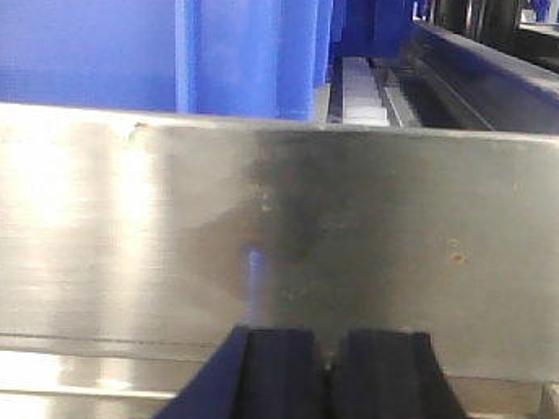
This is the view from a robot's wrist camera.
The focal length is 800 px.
### How far are the spot at pixel (283, 158) and the spot at pixel (472, 181) from each other? [inches]
approx. 2.0in

### how far past the spot at pixel (283, 158) is the spot at pixel (273, 28), depth-wise
[inches]
approx. 1.8in

### Please estimate how far the spot at pixel (47, 64) lies from the spot at pixel (273, 28). [inches]
approx. 2.6in

### What depth would a depth sensor at the camera report for the spot at pixel (46, 78)? [inches]
approx. 9.1in

### Please determine how far apart the spot at pixel (384, 236) and the spot at pixel (413, 194) are. [inches]
approx. 0.5in

### What's the z-distance of the spot at pixel (472, 181) from the camera? [inches]
approx. 8.0in

